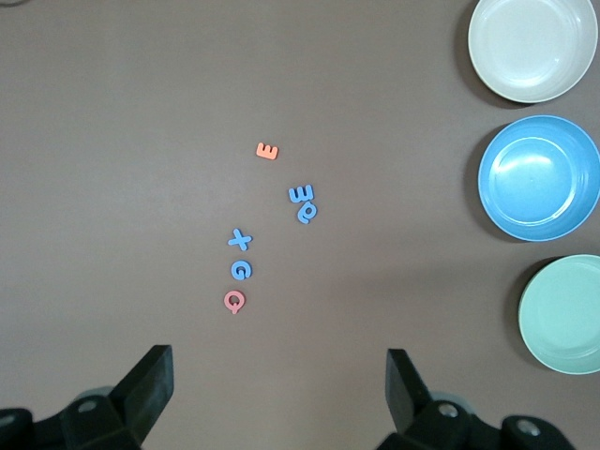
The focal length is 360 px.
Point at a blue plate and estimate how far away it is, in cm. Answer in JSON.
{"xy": [540, 164], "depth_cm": 58.5}
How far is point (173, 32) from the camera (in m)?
0.58
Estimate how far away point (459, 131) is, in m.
0.59
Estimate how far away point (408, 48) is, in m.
0.58
